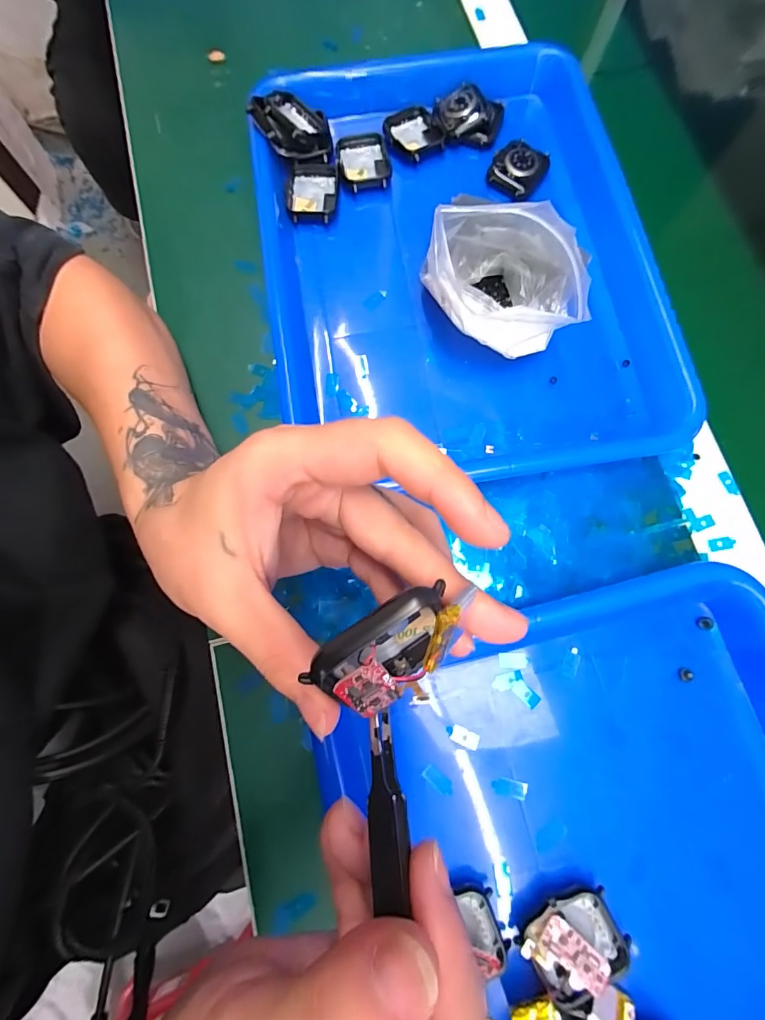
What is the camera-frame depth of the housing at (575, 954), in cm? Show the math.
Opposite edges: (547, 902), (603, 993)
Physical span parallel to the image plane ≈ 5.1 cm
Span in pixels = √((603 - 547)² + (993 - 902)²) = 107 px
Focal length ≈ 430 px
Depth = focal length · physical span / span in pixels = 430 · 5.1 / 107 = 20.5 cm
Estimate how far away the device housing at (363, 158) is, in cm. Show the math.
Opposite edges: (363, 134), (363, 189)
Physical span parallel to the image plane ≈ 4.1 cm
Span in pixels = 189 - 134 = 55 px
Depth = focal length · physical span / span in pixels = 430 · 4.1 / 55 = 32.1 cm
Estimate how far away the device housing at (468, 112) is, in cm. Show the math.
Opposite edges: (432, 114), (504, 114)
Physical span parallel to the image plane ≈ 5.4 cm
Span in pixels = 504 - 432 = 72 px
Depth = focal length · physical span / span in pixels = 430 · 5.4 / 72 = 32.2 cm
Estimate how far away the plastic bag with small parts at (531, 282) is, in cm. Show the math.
Opposite edges: (420, 278), (590, 278)
Physical span parallel to the image plane ≈ 10.3 cm
Span in pixels = 590 - 420 = 170 px
Depth = focal length · physical span / span in pixels = 430 · 10.3 / 170 = 26.1 cm
